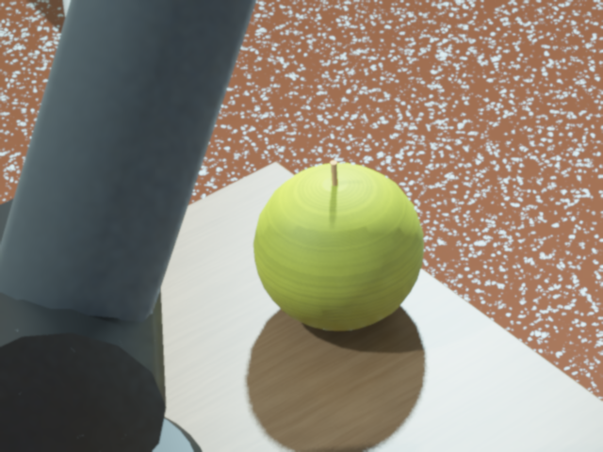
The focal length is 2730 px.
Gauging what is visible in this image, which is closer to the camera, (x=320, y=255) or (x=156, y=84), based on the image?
(x=156, y=84)

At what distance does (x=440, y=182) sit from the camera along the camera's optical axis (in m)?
2.23

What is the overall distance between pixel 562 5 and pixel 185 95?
1.64m

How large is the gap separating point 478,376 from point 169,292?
0.433 ft

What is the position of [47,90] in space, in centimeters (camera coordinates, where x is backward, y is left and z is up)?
(-84.1, 7.8, 4.2)

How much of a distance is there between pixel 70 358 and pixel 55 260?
32 millimetres

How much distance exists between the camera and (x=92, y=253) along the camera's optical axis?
84.8cm

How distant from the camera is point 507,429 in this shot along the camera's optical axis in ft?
3.28

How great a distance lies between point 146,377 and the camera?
2.837ft

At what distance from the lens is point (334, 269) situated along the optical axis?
1.01 meters

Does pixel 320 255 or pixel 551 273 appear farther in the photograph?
pixel 551 273

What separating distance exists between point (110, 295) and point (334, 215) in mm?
173

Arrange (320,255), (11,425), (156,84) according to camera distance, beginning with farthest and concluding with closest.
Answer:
(320,255) > (11,425) > (156,84)

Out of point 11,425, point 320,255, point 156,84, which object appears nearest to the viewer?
point 156,84

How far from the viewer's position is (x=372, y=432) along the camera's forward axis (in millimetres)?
1003

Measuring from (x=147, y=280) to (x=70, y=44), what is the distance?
0.09 m

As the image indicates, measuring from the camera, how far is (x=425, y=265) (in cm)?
214.6

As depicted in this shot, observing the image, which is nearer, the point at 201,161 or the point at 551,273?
the point at 201,161

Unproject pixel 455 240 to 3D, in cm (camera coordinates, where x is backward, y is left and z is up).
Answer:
(-216.8, -12.2, -1.2)

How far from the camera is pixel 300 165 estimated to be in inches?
88.95

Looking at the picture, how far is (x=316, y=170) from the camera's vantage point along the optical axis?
1035mm

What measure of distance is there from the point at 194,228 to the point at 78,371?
250 millimetres

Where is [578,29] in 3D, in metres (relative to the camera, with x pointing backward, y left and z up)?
(-2.395, -0.242, 0.172)
